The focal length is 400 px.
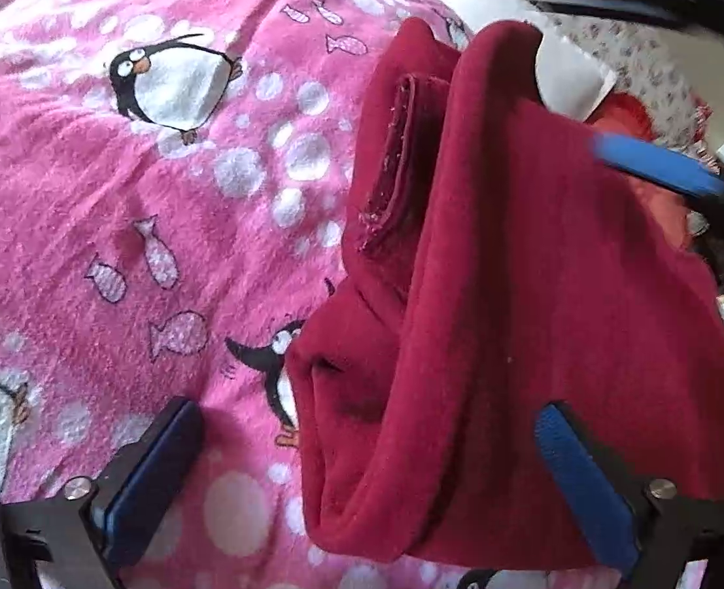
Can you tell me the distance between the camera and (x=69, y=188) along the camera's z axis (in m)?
0.093

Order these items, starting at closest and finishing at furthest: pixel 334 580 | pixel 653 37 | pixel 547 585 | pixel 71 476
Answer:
pixel 71 476 < pixel 334 580 < pixel 547 585 < pixel 653 37

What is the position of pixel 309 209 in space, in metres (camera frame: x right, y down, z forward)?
(-0.019, -0.030, 0.139)

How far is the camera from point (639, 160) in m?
0.139

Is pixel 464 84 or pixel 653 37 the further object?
pixel 653 37

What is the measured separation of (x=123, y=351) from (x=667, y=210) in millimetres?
930

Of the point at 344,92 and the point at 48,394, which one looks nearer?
the point at 48,394

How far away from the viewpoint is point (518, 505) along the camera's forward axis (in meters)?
0.101

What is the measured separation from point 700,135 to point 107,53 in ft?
3.930

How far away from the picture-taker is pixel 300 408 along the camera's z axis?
0.372 ft

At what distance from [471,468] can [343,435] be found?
3.6 centimetres

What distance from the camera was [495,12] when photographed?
54.9 centimetres

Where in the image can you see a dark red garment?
(505, 316)

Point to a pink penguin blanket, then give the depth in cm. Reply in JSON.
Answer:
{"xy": [80, 211], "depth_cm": 9.3}

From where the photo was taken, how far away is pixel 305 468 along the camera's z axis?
0.338ft

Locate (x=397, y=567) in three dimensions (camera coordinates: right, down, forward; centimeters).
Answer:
(1.1, 8.3, 10.3)

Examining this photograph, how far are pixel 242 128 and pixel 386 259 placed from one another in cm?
7.0

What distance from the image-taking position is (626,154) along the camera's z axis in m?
0.142

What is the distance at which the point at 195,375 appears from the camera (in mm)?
102
